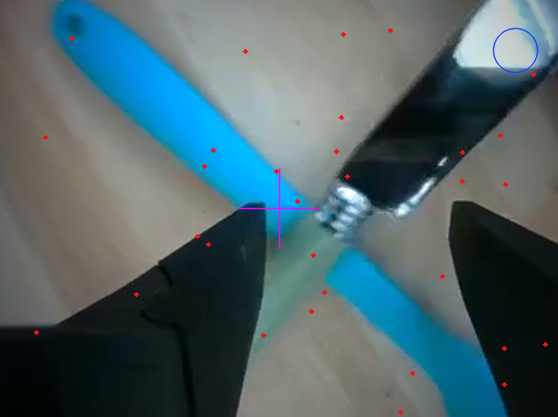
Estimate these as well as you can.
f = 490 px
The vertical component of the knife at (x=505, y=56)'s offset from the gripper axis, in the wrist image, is 4.0 cm up.
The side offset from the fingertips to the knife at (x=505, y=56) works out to 2.3 cm right.
